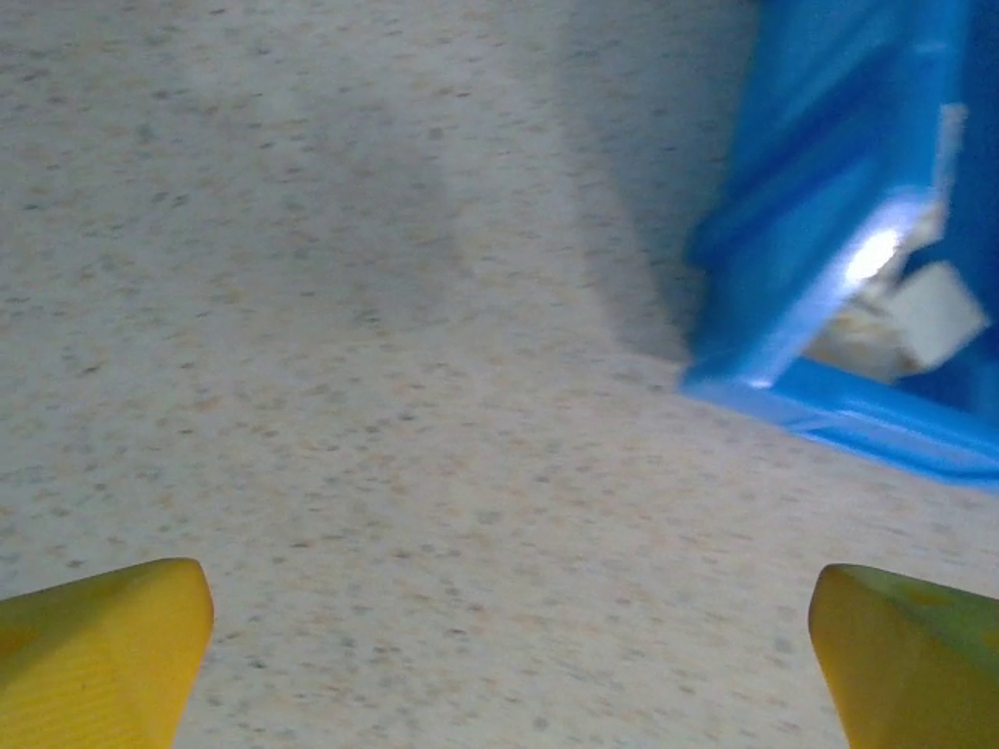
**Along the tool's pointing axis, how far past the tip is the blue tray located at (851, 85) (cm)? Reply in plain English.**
Roughly 10.5 cm ahead of the tips.

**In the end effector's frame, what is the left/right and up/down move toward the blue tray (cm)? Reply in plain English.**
Move the gripper 8.7 cm to the right and 6.9 cm up.

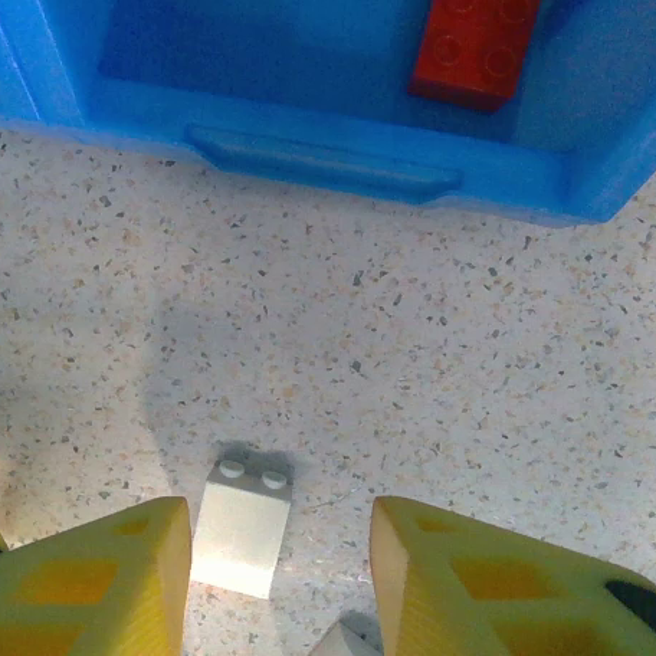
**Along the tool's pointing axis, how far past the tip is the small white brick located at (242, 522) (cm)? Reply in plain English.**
Roughly 7.8 cm ahead of the tips.

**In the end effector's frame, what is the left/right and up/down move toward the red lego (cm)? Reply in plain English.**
Move the gripper 6.4 cm to the right and 8.2 cm up.

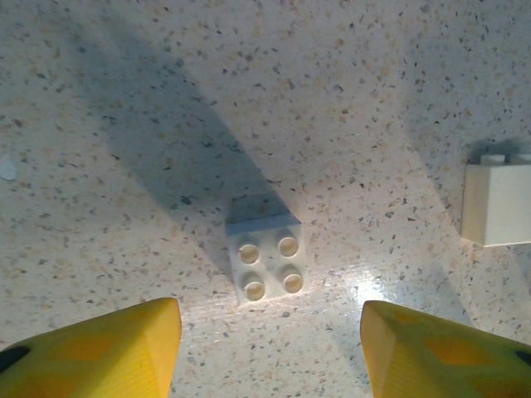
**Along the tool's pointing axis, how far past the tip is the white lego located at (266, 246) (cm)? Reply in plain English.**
Roughly 4.1 cm ahead of the tips.

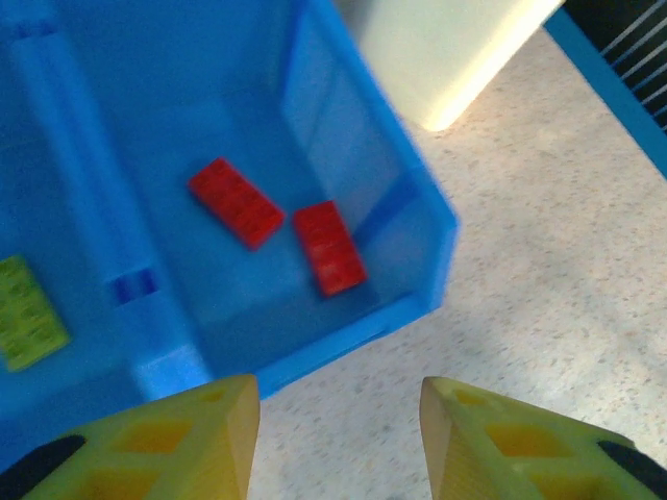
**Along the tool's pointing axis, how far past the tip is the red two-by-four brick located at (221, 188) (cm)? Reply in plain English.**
Roughly 20.0 cm ahead of the tips.

